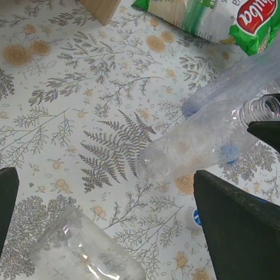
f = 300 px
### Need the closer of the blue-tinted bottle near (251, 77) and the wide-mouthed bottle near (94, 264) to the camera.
wide-mouthed bottle

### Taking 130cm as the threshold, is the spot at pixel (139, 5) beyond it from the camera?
No.

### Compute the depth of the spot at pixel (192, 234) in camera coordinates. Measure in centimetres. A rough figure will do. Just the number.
44

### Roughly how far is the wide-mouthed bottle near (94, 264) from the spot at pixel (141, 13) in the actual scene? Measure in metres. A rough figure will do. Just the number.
0.47

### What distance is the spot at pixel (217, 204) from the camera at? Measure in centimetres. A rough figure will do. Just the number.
12

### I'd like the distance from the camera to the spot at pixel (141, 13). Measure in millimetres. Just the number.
590

